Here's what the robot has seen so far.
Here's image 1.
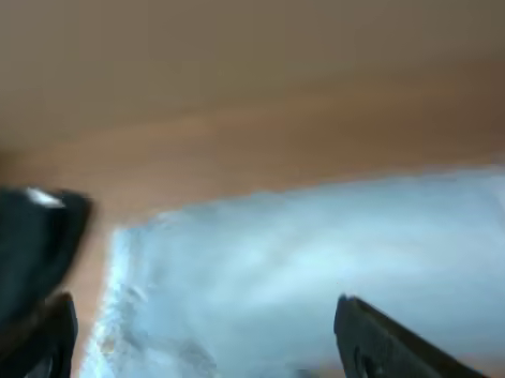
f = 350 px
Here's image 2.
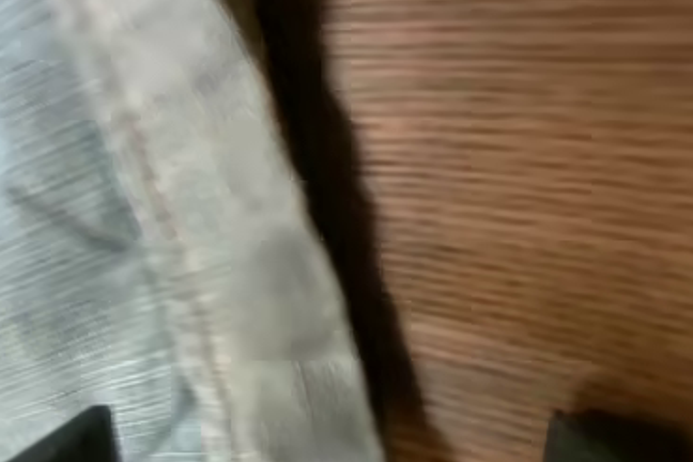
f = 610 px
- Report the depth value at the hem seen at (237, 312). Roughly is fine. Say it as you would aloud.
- Twelve centimetres.
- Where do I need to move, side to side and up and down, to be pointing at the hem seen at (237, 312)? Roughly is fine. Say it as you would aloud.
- Left two centimetres / up zero centimetres.
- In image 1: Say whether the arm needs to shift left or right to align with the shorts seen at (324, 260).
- Right.
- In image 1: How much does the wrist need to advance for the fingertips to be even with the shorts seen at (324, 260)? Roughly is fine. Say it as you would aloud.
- Twenty-six centimetres.
